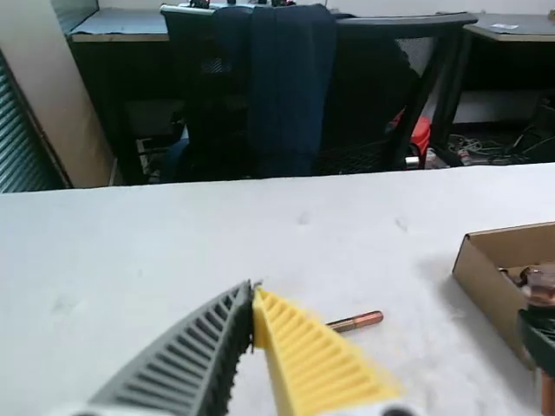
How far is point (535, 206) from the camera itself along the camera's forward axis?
477mm

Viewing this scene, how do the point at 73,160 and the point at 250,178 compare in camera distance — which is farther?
the point at 73,160

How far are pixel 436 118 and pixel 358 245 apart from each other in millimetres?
1793

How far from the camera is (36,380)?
0.923 feet

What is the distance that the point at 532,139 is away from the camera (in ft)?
6.379

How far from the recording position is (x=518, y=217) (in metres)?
0.458

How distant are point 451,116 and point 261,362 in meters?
1.948

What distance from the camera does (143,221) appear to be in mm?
441

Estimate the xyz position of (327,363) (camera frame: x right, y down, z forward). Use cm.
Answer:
(1.1, 3.6, 9.1)

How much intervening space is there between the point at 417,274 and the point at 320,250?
9.6 cm

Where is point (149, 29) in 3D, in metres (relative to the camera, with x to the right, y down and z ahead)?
(-0.483, -0.665, 1.463)

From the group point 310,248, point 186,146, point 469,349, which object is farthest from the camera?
point 186,146

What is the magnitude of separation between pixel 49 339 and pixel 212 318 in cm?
27.5

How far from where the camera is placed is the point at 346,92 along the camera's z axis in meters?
0.618

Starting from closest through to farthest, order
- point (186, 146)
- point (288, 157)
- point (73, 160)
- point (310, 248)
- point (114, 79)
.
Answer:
1. point (310, 248)
2. point (288, 157)
3. point (186, 146)
4. point (73, 160)
5. point (114, 79)

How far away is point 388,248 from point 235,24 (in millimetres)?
335

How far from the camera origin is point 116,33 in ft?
4.607

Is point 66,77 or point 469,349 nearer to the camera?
point 469,349

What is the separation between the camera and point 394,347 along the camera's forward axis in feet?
1.008

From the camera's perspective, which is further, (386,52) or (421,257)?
(386,52)

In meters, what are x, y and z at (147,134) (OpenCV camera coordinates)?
(-0.568, -0.319, 1.695)

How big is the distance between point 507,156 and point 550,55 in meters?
0.504

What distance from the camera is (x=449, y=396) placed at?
0.903ft
